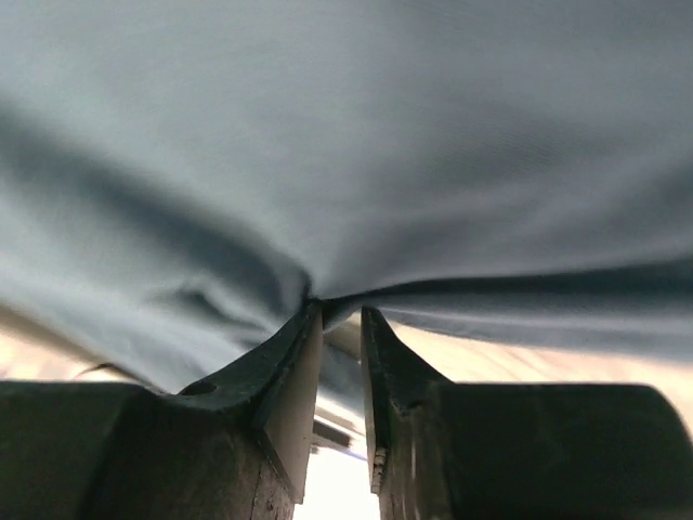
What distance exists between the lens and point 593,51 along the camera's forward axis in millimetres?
69

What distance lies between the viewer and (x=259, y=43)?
0.081 meters

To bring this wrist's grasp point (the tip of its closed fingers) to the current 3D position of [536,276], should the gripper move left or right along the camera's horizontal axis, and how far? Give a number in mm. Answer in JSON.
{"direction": "right", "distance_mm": 57}

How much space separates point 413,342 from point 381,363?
0.286ft

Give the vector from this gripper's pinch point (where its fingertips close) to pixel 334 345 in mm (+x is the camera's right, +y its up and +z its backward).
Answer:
(-4, -22, -49)

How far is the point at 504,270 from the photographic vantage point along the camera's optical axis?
12.3 cm

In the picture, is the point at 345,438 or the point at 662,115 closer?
the point at 662,115

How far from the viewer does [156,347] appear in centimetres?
26.1

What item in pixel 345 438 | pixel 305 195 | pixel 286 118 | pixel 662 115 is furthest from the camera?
pixel 345 438

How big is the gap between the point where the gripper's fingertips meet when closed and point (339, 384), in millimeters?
81

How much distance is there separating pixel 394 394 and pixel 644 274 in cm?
8.1

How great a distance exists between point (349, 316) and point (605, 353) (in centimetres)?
9.2

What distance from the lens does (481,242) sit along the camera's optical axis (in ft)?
0.380

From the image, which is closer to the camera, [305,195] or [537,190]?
[537,190]

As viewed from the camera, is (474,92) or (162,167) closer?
(474,92)

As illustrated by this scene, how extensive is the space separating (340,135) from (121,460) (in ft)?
0.253

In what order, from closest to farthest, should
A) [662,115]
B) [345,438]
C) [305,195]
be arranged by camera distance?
[662,115]
[305,195]
[345,438]

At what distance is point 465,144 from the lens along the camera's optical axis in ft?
0.298

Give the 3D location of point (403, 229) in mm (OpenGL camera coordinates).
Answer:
(13, 8, -119)

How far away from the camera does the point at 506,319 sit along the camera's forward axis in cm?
13.6

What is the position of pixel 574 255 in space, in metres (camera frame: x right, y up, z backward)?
(0.057, 0.001, -0.111)

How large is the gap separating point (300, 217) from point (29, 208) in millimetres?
108

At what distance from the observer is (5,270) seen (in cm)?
20.7

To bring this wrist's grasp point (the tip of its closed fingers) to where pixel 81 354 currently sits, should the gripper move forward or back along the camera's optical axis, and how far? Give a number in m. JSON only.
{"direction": "forward", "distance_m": 0.153}

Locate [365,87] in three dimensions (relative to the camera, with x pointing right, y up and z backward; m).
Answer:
(0.002, 0.034, -0.084)

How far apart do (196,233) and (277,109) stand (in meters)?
0.067

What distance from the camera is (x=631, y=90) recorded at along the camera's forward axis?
0.238 ft
